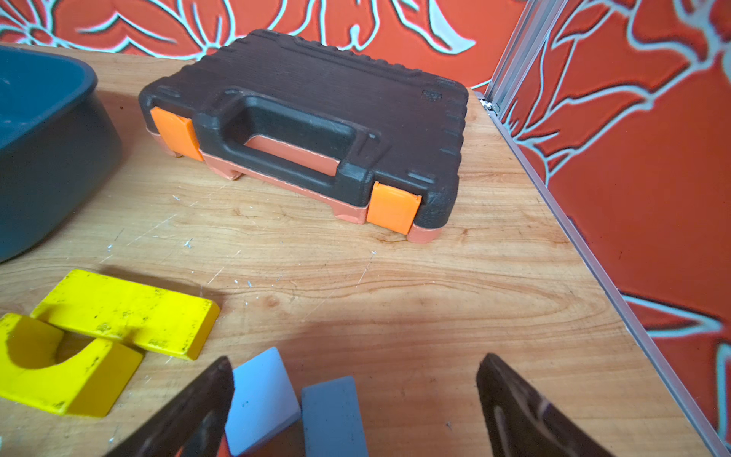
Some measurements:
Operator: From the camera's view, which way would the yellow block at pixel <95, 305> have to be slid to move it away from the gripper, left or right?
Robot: Left.
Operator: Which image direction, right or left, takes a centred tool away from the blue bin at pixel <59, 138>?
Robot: Right.
